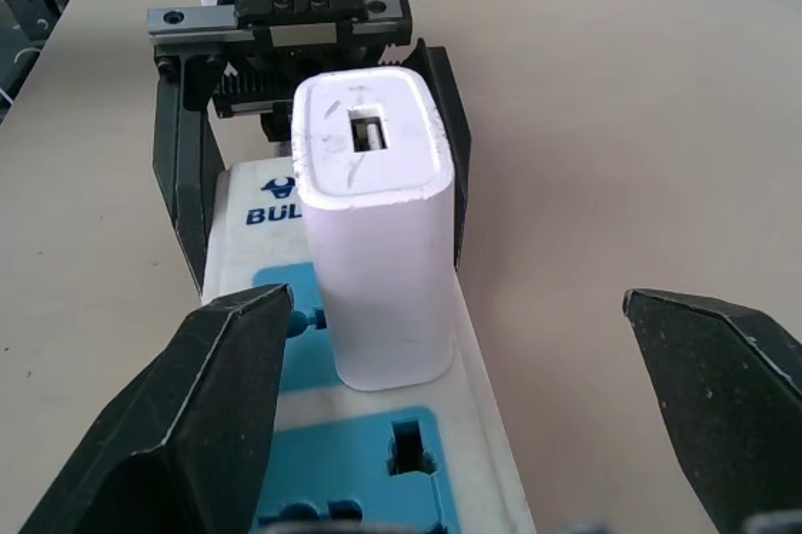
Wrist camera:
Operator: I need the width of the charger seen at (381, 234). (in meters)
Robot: Just about 0.024 m.
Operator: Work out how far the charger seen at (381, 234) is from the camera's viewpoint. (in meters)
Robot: Around 0.089 m.
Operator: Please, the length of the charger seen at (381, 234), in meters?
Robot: It comes to about 0.061 m.
